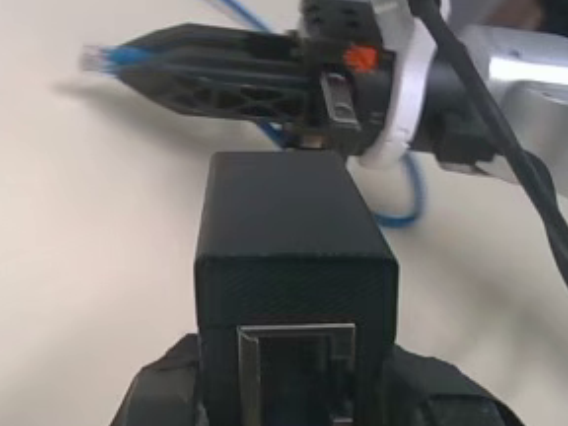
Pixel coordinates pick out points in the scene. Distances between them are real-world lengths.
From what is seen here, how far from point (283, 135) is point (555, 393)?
18.3cm

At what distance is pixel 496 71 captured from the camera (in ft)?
1.050

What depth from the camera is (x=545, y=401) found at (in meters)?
0.371

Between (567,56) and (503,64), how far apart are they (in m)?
0.030

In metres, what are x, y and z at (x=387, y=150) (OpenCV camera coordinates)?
(0.041, -0.024, 0.319)

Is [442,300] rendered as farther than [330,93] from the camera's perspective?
Yes

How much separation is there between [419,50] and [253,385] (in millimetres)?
237

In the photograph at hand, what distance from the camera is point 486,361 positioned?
14.44 inches

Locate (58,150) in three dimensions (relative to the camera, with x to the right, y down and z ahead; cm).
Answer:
(-8.5, -2.3, 29.2)

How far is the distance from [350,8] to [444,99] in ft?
0.177

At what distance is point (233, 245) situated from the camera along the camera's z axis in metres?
0.081

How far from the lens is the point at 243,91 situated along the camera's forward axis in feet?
1.034

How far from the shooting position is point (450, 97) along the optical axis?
0.317 metres

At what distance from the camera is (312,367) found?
0.261 ft

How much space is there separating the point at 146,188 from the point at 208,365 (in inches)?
9.19

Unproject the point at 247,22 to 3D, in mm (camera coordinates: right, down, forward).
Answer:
(-25, -126, 534)

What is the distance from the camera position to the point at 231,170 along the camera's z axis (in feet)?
0.364

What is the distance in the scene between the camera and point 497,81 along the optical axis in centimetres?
32.1
